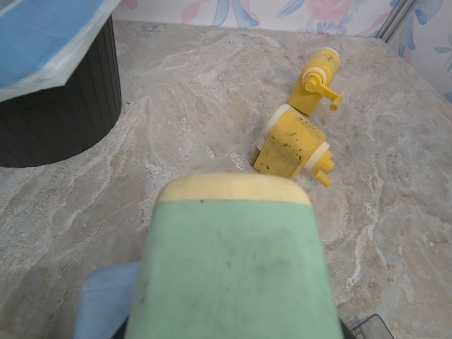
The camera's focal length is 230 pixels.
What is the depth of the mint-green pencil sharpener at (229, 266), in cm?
6.5
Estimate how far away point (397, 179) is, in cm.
35.5
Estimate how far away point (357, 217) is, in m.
0.30
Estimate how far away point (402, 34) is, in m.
0.67
